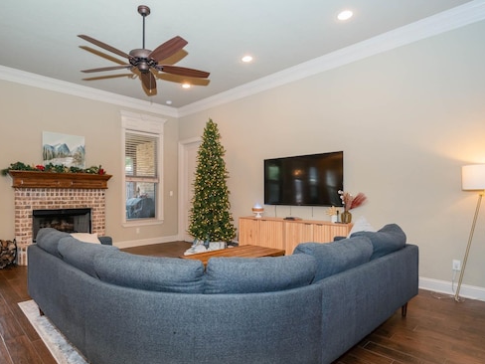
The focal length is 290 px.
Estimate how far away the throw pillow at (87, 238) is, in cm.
314.3
